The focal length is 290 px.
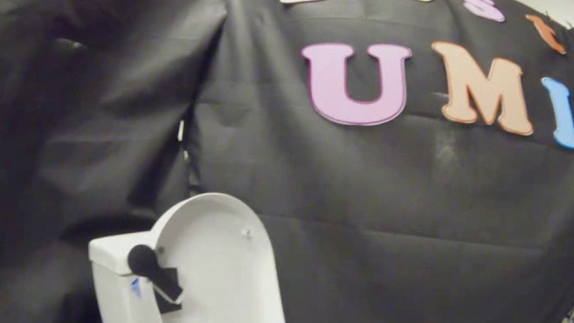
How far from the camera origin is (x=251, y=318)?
50.4cm

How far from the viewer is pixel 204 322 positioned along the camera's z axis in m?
0.41

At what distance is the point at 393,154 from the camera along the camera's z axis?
2.383ft

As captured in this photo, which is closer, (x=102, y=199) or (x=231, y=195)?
(x=102, y=199)

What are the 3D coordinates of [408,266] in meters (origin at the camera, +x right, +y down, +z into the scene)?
(0.330, 0.302, 0.664)

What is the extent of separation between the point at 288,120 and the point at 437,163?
1.403ft

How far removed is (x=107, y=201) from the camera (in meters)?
0.53

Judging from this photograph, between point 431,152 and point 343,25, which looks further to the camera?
point 343,25

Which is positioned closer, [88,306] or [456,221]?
[88,306]

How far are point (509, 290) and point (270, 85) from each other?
1003mm

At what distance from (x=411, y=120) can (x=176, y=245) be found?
2.187 feet

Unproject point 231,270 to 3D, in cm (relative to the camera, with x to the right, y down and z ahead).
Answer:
(-10.8, 23.8, 50.9)

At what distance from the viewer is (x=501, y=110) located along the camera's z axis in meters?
0.65

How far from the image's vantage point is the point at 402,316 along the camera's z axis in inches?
25.10

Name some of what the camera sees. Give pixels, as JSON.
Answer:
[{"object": "black handle", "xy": [151, 269]}]

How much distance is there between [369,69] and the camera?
76.6 centimetres

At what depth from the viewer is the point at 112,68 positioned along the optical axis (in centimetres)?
56.8

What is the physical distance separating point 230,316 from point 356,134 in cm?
59.5
